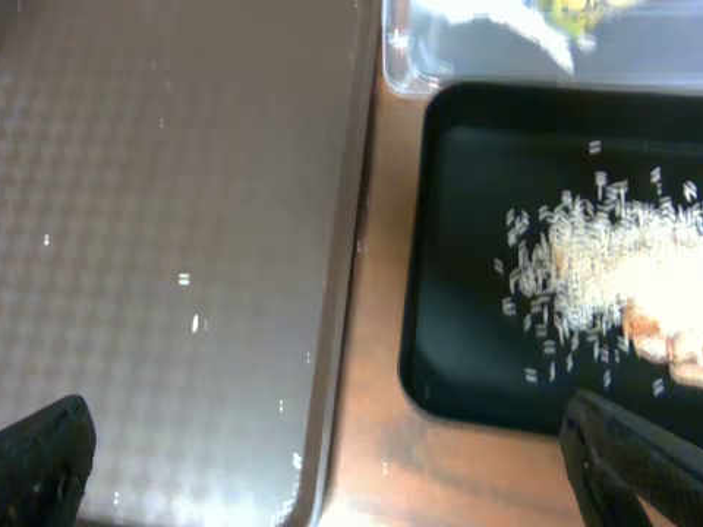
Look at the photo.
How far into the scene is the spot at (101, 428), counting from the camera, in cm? 27.5 cm.
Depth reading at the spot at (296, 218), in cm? 29.9 cm.
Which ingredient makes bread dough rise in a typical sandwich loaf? Yeast
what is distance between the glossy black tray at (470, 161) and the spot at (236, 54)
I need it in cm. 17.8 cm.
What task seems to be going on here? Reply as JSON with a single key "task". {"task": "handling food with shredded white topping"}
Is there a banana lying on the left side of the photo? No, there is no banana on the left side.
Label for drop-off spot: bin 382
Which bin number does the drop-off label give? Bin 382
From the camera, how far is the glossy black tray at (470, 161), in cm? 30.1 cm.
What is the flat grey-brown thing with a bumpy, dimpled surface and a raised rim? It looks like a metal baking sheet.
